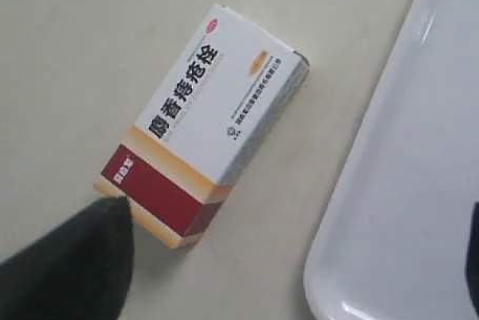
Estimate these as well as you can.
Operator: How far must the end effector move forward until its tips are level with the box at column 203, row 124?
Robot: 153mm.
Operator: How far sideways must you move the gripper to be aligned with the box?
Robot: Left: 54mm.
